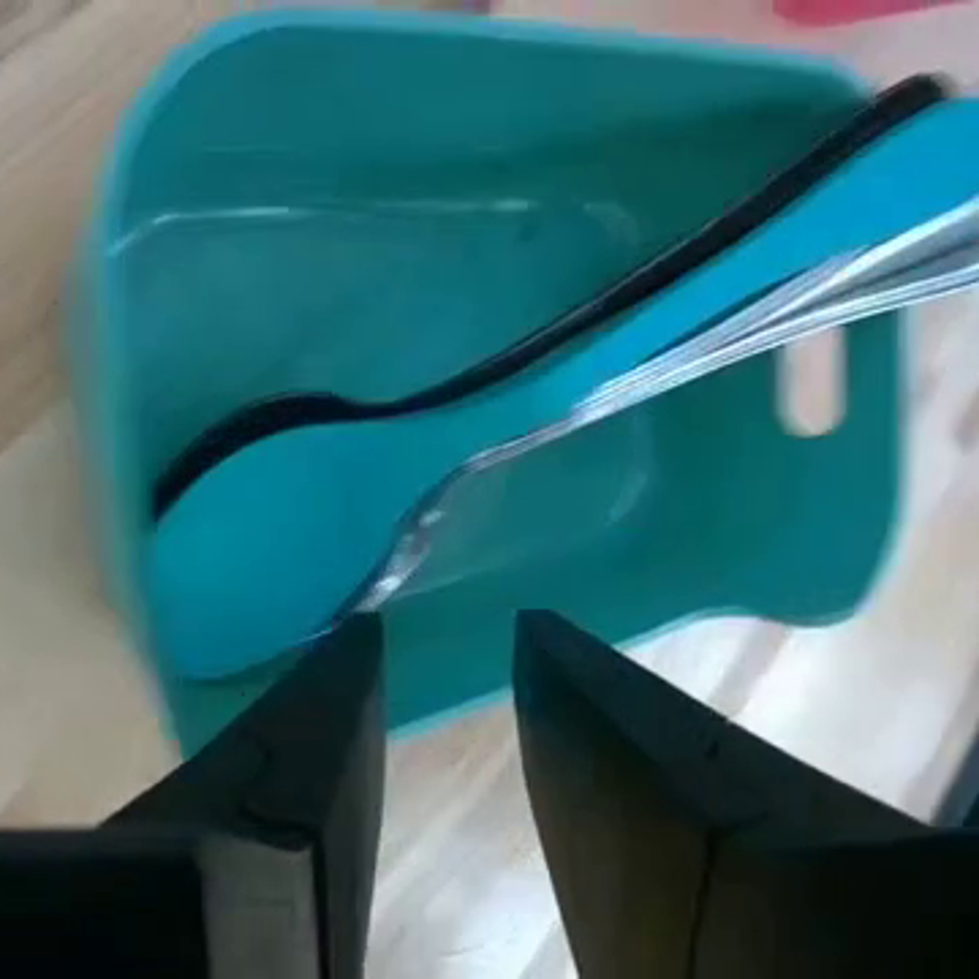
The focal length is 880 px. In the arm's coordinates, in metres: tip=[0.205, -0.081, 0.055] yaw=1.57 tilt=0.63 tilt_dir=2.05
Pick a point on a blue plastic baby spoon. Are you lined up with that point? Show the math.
Blue plastic baby spoon: at (295, 531)
Spot straight below the gripper: (286, 593)
Offset right in the image ≈ 0.002 m
Offset up in the image ≈ 0.010 m
Image right, in the arm's axes = (cos(yaw), sin(yaw)) = (cos(1.57), sin(1.57)) = (0.001, 1.000)
Image up, in the arm's axes = (-sin(yaw), cos(yaw)) = (-1.000, 0.001)
Move = offset right × image right + offset up × image up = 0.002 × (0.001, 1.000) + 0.010 × (-1.000, 0.001) = (-0.010, 0.002) m
New position = tip + move = (0.205, -0.081) + (-0.010, 0.002) = (0.195, -0.079) m
Length of the move = √((-0.010)² + 0.002²) = 0.010 m
Lined up (within 0.02 m)? 0.010 < 0.02, so yes
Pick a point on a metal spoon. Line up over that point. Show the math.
Metal spoon: at (822, 297)
Spot straight below the gripper: (286, 593)
Offset right in the image ≈ 0.091 m
Offset up in the image ≈ 0.051 m
Image right, in the arm's axes = (cos(yaw), sin(yaw)) = (cos(1.57), sin(1.57)) = (0.001, 1.000)
Image up, in the arm's axes = (-sin(yaw), cos(yaw)) = (-1.000, 0.001)
Move = offset right × image right + offset up × image up = 0.091 × (0.001, 1.000) + 0.051 × (-1.000, 0.001) = (-0.051, 0.091) m
New position = tip + move = (0.205, -0.081) + (-0.051, 0.091) = (0.154, 0.010) m
Length of the move = √((-0.051)² + 0.091²) = 0.104 m
Lined up already (within 0.02 m)? 0.104 ≥ 0.02, so no
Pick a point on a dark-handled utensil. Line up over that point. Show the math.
Dark-handled utensil: at (681, 259)
Spot straight below the gripper: (286, 593)
Offset right in the image ≈ 0.066 m
Offset up in the image ≈ 0.057 m
Image right, in the arm's axes = (cos(yaw), sin(yaw)) = (cos(1.57), sin(1.57)) = (0.001, 1.000)
Image up, in the arm's axes = (-sin(yaw), cos(yaw)) = (-1.000, 0.001)
Move = offset right × image right + offset up × image up = 0.066 × (0.001, 1.000) + 0.057 × (-1.000, 0.001) = (-0.057, 0.066) m
New position = tip + move = (0.205, -0.081) + (-0.057, 0.066) = (0.148, -0.015) m
Length of the move = √((-0.057)² + 0.066²) = 0.087 m
Lined up already (within 0.02 m)? 0.087 ≥ 0.02, so no
